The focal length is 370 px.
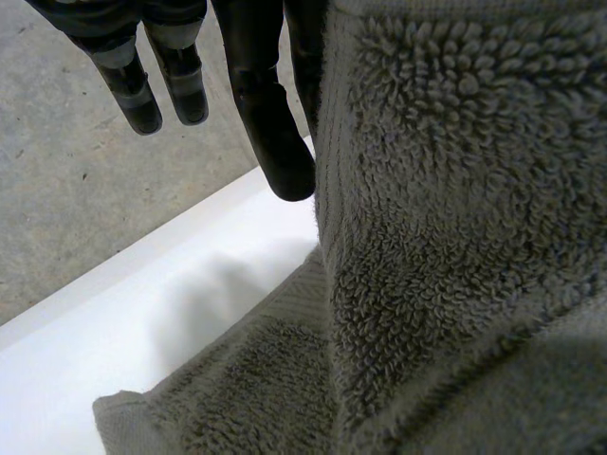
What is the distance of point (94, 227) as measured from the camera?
0.459 m

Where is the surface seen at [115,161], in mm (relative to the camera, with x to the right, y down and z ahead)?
(-237, -87, 465)

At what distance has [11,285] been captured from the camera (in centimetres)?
42.2

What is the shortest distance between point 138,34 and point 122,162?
0.532ft

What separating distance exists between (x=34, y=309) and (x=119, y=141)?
0.217m

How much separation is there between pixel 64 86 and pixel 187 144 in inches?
5.94

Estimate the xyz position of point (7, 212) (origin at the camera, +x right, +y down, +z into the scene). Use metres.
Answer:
(-0.333, -0.020, 0.414)

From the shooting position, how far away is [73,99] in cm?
43.6

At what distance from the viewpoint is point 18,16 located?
15.86 inches

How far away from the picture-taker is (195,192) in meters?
0.519

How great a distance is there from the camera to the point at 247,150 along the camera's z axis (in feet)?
1.816

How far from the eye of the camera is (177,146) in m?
0.502

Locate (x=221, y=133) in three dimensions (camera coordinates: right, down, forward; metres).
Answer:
(-0.119, -0.140, 0.532)

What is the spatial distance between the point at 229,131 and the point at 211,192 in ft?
0.307

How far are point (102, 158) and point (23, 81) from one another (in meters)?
0.110

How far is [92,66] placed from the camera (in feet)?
1.448

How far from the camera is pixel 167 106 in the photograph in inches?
19.25

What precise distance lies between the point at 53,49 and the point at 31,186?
0.158m
